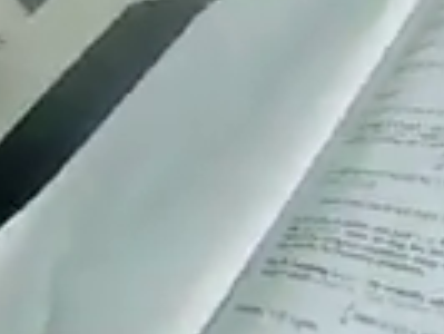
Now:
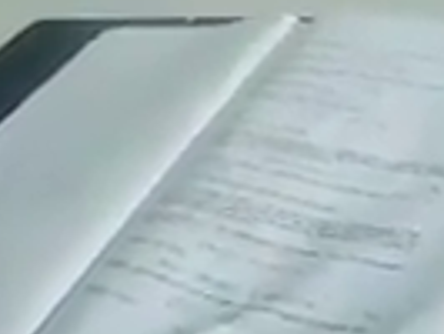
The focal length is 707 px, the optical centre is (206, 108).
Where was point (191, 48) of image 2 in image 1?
[318, 8]
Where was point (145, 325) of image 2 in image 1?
out of view
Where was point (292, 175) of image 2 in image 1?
out of view
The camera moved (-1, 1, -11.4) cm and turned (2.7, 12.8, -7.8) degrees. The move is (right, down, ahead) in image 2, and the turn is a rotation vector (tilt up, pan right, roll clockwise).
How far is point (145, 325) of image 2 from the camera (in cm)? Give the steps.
Same point in image 1: out of view, so can't triangulate
Depth by eye ≈ 28.3 cm
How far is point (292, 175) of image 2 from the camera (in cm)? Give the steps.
Same point in image 1: out of view, so can't triangulate
Depth by eye ≈ 33.7 cm
